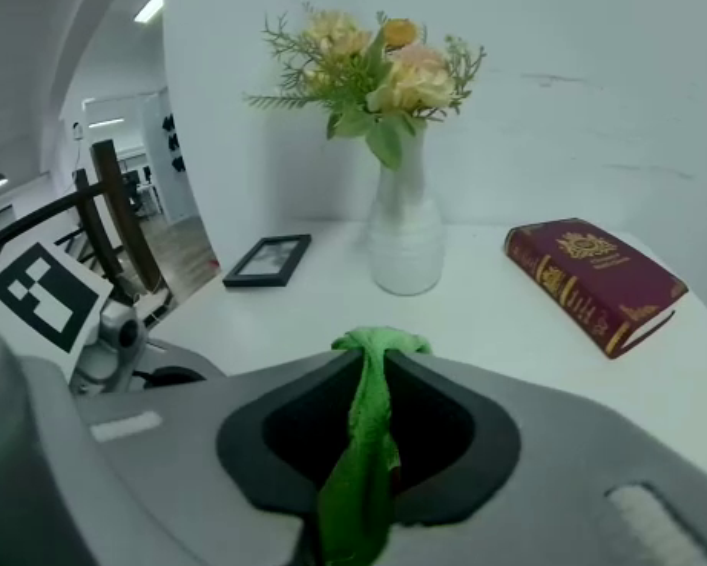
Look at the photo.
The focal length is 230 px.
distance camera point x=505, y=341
Approximately 20.9 cm.
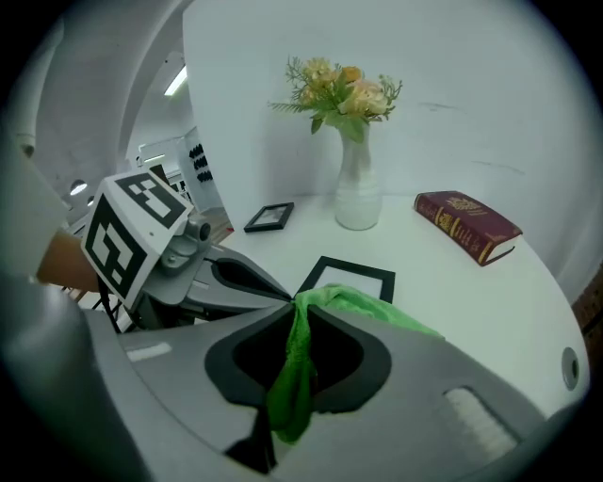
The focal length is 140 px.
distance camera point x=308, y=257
Approximately 24.9 cm.
